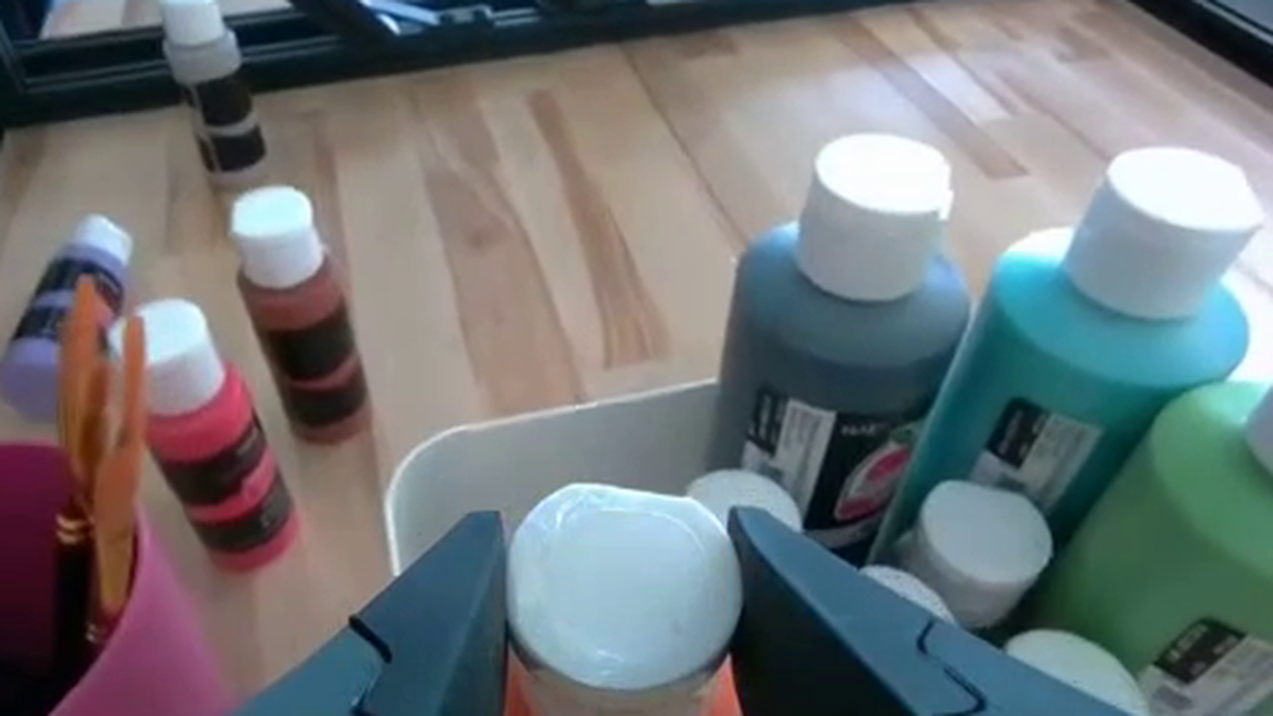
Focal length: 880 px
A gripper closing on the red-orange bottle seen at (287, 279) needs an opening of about 32 mm.
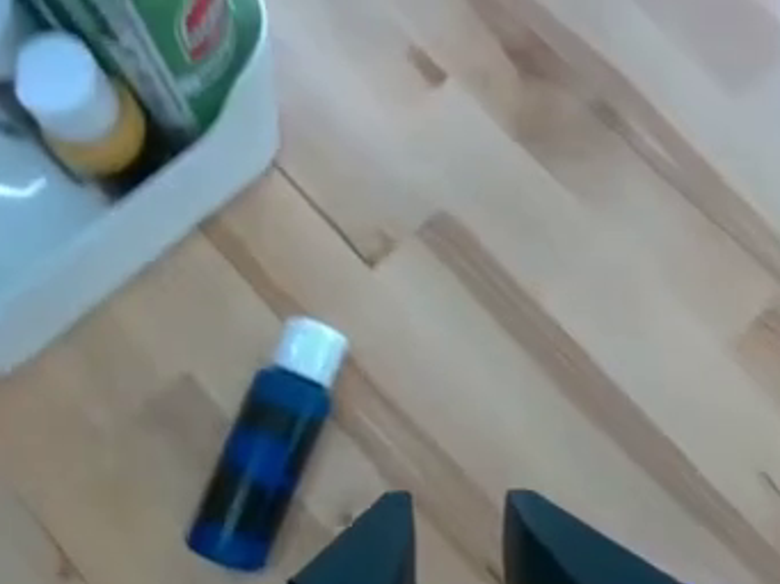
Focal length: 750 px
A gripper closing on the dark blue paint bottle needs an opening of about 31 mm.
